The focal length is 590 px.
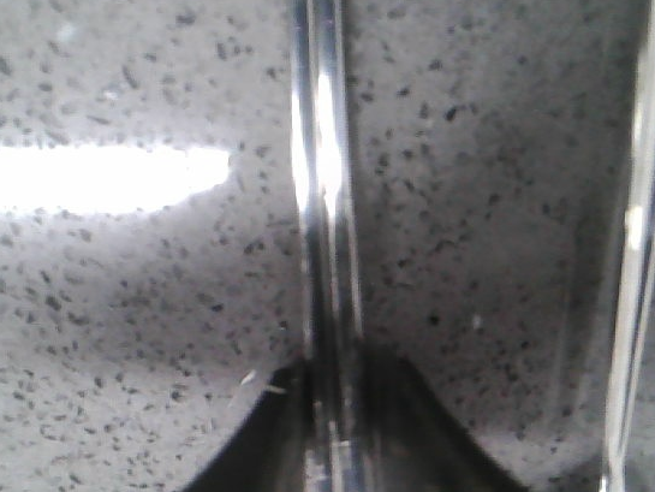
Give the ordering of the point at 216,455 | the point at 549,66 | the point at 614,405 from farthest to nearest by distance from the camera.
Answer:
1. the point at 614,405
2. the point at 549,66
3. the point at 216,455

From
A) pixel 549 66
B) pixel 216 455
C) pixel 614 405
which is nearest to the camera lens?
pixel 216 455

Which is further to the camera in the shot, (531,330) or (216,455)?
(531,330)

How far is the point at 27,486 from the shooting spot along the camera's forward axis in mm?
130

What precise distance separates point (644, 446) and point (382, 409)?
0.061m

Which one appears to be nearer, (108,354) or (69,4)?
(69,4)

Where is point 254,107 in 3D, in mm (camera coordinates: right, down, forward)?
(-13, -24, 104)

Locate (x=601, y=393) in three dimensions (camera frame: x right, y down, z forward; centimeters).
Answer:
(5.9, 3.2, 12.8)

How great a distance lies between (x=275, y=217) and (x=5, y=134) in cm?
4.8

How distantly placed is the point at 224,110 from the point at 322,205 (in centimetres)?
2.4

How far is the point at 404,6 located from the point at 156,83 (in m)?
0.044

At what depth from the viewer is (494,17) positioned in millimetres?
101

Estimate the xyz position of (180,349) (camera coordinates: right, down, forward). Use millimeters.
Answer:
(-30, 21, 120)

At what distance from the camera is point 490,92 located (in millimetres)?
105

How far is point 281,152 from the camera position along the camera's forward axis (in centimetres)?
10.7

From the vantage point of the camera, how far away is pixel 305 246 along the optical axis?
11.3cm

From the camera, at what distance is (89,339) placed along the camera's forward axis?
0.388ft

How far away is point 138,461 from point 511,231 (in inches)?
3.62

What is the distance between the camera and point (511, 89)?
105mm

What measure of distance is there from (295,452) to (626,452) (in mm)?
76

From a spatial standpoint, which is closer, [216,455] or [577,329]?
[216,455]

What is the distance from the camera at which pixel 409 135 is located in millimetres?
107

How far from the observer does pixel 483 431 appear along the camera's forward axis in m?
0.130
